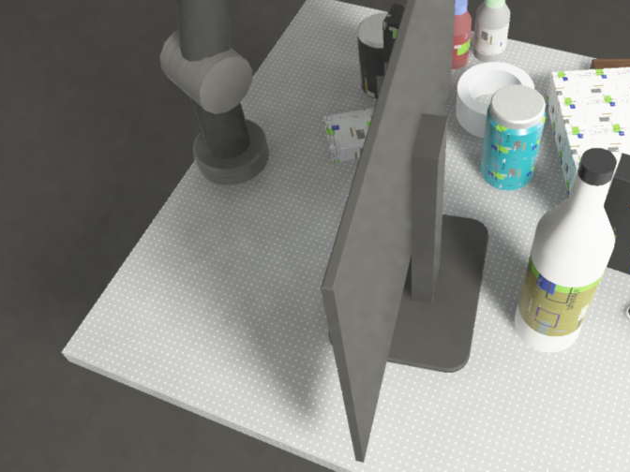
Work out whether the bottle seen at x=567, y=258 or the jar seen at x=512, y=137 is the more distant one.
The jar
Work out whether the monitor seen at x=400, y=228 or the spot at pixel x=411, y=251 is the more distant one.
The spot at pixel x=411, y=251
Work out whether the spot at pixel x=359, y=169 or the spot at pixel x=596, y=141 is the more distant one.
The spot at pixel x=596, y=141
